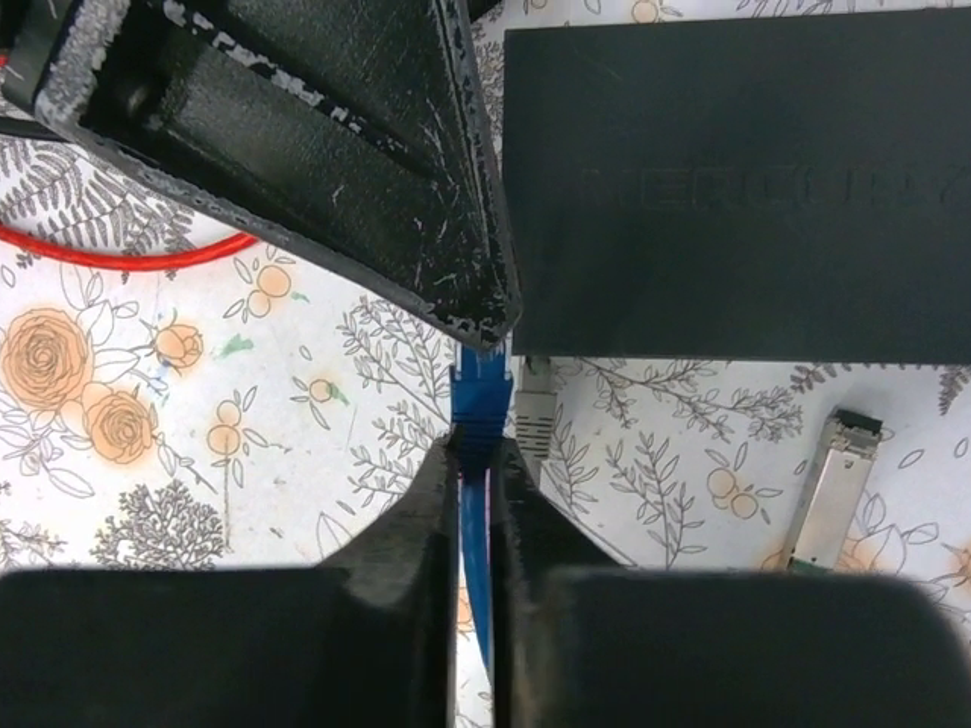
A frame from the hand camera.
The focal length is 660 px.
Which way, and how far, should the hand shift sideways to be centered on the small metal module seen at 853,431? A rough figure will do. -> The arm's lateral step to align the jaws with the small metal module seen at 853,431 is 12 centimeters right.
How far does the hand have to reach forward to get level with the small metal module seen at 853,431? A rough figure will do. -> The approach depth from the fingertips to the small metal module seen at 853,431 is about 3 centimeters.
